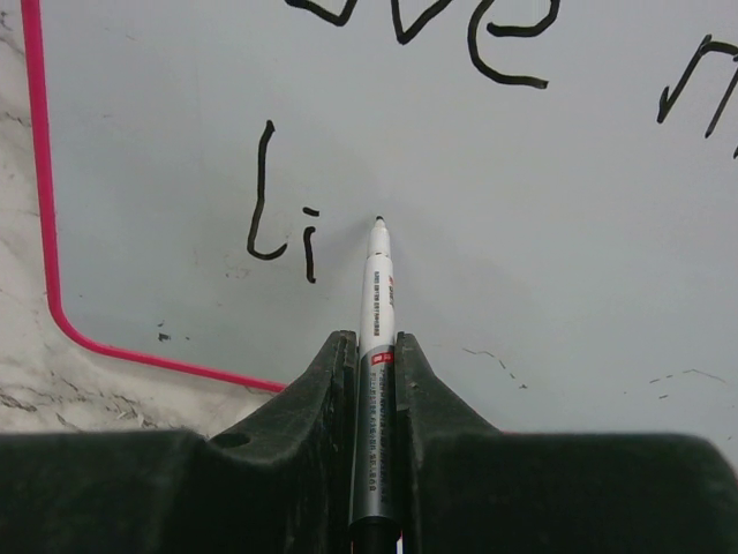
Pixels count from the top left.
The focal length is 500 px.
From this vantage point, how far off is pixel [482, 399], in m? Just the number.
0.259
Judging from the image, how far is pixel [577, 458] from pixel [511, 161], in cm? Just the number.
17.5
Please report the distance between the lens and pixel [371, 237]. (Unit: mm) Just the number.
185
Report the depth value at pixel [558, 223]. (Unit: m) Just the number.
0.205
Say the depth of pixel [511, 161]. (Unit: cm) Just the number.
19.3
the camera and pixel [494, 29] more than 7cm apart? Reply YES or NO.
YES
